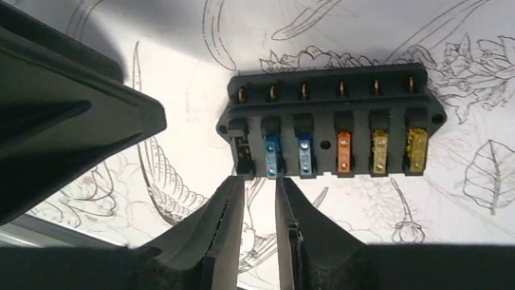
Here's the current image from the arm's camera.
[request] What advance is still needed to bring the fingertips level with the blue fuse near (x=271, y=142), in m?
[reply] 0.024 m
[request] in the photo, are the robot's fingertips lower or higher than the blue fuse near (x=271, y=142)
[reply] lower
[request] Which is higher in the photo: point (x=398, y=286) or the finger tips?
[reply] the finger tips
